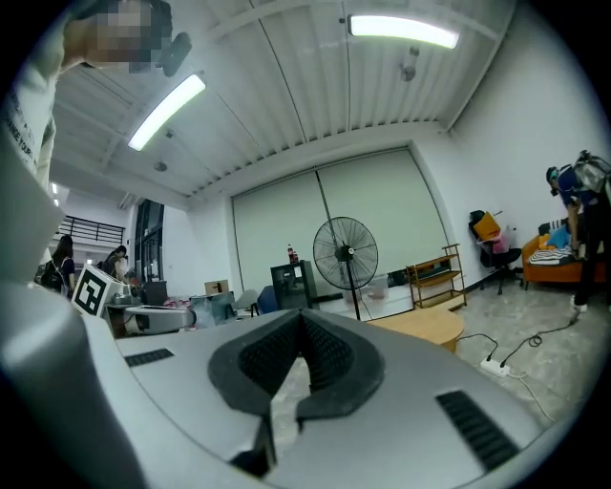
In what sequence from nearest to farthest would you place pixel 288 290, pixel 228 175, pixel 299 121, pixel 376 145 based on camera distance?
pixel 288 290 → pixel 299 121 → pixel 376 145 → pixel 228 175

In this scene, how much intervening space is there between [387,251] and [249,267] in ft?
7.445

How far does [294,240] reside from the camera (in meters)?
2.307

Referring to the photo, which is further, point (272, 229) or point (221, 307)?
point (272, 229)

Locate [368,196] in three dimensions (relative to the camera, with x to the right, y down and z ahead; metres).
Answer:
(1.030, -0.710, 2.099)

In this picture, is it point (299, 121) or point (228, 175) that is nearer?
point (299, 121)

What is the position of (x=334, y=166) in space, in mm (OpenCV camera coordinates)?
(554, -1290, 2296)

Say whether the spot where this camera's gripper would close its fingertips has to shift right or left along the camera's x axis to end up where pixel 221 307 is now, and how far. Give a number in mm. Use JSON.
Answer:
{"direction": "left", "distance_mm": 1192}

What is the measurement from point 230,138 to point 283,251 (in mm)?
1921

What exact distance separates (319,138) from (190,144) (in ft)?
6.620

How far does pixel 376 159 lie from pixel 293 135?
1441mm

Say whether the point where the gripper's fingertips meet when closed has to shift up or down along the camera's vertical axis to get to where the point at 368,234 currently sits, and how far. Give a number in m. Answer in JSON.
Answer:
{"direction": "up", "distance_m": 0.123}

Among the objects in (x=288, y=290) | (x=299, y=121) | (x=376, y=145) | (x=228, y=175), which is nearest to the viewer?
(x=288, y=290)

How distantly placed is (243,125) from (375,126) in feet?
6.905

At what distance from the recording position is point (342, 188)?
87.40 inches

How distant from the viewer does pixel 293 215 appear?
2.362 meters

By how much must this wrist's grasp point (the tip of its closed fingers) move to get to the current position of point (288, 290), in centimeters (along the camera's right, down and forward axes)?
(-13.9, 47.4, 138.3)

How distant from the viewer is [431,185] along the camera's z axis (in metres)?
1.767

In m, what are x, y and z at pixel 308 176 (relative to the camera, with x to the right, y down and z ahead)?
(0.111, -1.136, 2.384)

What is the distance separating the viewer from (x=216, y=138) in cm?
164.0

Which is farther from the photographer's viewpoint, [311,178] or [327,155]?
[311,178]

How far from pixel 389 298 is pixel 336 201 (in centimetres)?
163.9

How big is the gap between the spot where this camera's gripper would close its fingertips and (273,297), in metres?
1.937

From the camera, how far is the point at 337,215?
7.207 feet

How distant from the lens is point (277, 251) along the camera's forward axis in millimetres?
2357

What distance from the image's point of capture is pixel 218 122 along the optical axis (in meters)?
1.398

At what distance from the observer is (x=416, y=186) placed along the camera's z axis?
6.239 ft
